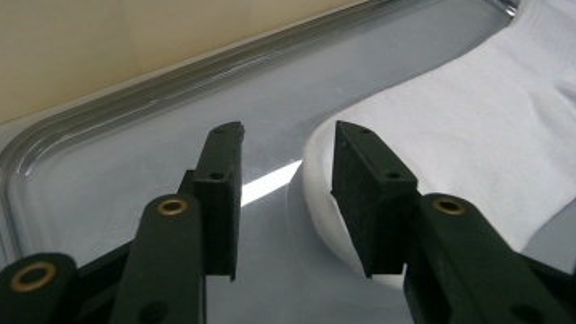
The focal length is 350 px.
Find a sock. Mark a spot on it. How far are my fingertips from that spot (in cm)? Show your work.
Where the fingertips would meet: pixel (282, 154), depth: about 11.4 cm
Sock: pixel (475, 132), depth: about 16.1 cm
Ahead = object depth - fingertip depth = 16.1 - 11.4 = 4.7 cm
Right of the fingertips: about 9.4 cm
Down from the fingertips: about -0.7 cm
Straight-line distance = sqrt(ahead^2 + right^2 + down^2) = sqrt(4.7^2 + 9.4^2 + (-0.7)^2) = 10.5 cm
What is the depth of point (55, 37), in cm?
12.3
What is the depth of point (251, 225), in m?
0.13
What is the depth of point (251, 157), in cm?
15.0
